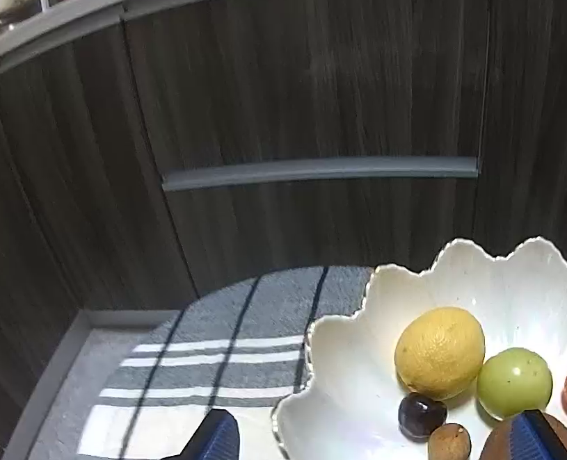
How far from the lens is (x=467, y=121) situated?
0.646 metres

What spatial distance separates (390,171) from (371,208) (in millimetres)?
85

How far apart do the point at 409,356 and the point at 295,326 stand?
0.412ft

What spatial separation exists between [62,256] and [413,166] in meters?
0.833

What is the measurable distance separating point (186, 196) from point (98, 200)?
21.3cm

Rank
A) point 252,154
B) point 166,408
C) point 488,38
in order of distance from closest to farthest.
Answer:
point 166,408 < point 488,38 < point 252,154

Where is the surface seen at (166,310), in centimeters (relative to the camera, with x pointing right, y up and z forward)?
(-29.1, -18.5, 101.1)

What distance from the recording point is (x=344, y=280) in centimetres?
38.1

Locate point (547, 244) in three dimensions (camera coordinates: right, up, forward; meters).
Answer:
(0.189, -0.005, 0.267)

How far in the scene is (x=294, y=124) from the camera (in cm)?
71.1

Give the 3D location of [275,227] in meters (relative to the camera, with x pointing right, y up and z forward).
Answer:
(-0.015, 0.005, 0.825)

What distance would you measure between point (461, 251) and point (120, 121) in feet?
2.235

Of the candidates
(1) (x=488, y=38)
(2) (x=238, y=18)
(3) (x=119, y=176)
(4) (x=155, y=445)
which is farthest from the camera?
(3) (x=119, y=176)

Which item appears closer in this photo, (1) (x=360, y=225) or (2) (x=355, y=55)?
(2) (x=355, y=55)

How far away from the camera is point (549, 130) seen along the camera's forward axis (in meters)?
0.612

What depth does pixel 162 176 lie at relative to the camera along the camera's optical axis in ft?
2.661

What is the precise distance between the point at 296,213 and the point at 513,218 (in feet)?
1.344

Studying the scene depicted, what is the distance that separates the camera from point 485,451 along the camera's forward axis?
17.6 centimetres

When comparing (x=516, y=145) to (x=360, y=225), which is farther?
(x=360, y=225)

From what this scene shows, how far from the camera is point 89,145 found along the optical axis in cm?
79.0

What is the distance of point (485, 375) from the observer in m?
0.219

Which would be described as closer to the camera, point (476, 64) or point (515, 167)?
point (476, 64)

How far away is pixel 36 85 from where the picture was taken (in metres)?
0.729
